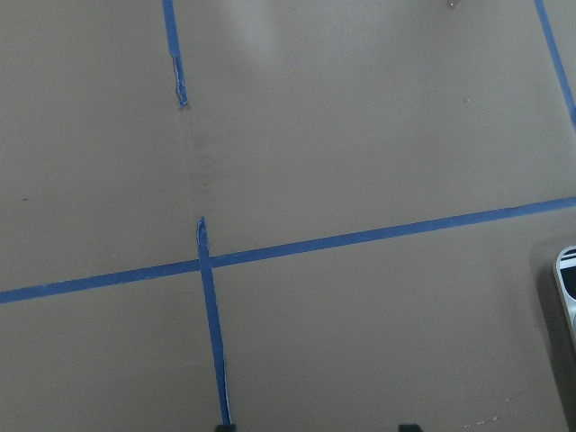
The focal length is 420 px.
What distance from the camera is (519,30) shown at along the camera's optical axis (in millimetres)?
452

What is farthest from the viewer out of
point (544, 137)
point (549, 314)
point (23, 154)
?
point (544, 137)

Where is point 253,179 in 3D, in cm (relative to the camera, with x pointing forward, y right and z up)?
(39.2, -3.3, 3.6)

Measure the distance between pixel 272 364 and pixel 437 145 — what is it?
0.264 meters

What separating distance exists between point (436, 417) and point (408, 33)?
376 millimetres

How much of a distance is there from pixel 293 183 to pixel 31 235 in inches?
9.22

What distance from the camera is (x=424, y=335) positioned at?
384mm

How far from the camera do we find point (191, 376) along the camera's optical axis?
1.166ft

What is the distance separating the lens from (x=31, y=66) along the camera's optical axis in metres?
0.386

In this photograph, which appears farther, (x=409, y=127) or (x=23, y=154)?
(x=409, y=127)

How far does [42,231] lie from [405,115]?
354 millimetres

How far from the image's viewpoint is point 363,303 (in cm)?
38.3

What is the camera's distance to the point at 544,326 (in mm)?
398

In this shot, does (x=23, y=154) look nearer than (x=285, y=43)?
Yes

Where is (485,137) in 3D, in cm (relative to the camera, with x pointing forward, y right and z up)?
(42.6, 20.0, 8.3)

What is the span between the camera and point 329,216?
394 millimetres

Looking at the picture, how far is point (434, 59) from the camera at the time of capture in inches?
17.12

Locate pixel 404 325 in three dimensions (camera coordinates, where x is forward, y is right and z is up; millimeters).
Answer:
(383, 106, -98)

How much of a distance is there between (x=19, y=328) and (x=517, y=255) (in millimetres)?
454

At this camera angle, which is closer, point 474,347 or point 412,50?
point 474,347

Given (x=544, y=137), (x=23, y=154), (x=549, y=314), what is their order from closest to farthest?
(x=23, y=154), (x=549, y=314), (x=544, y=137)

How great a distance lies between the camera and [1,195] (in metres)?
0.363

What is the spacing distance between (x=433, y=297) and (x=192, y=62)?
320 millimetres
